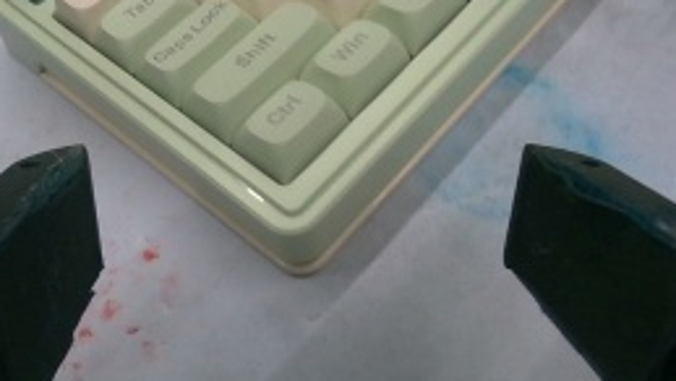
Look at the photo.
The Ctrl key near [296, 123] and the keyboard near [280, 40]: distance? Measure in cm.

Roughly 2.6 cm.

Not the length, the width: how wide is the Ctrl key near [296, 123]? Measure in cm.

I'd say 2.2 cm.

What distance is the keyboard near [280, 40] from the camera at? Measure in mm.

It's 140 mm away.

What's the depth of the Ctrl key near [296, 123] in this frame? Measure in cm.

Depth: 12.7 cm.

